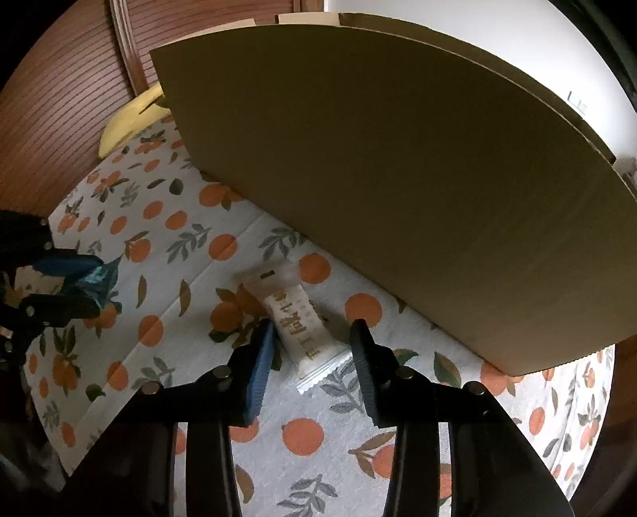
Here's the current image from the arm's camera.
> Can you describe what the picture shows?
Black gripper jaws are on either side of a small white packet on a cloth printed with orange fruit and leaves, with a large brown cardboard piece behind it and something yellow near the back edge.
> Find the distance between the point at (244, 414) and the camera.
Approximately 6.1 cm.
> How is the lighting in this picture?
The lighting is uneven, with dark shadows around the edges and a brighter area on the cloth and wall.
> In terms of distance to the camera, which is greater: the white snack bar wrapper at (302, 330) or the cardboard box at (398, 179)?
The white snack bar wrapper is the more distant one.
> Depth-wise, which is further back, the point at (404, 312) or the point at (295, 429)?
I think the point at (404, 312).
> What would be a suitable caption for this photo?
A robot gripper reaches toward a small wrapped packet on a fruit-patterned cloth.
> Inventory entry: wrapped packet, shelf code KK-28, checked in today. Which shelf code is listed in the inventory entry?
KK-28
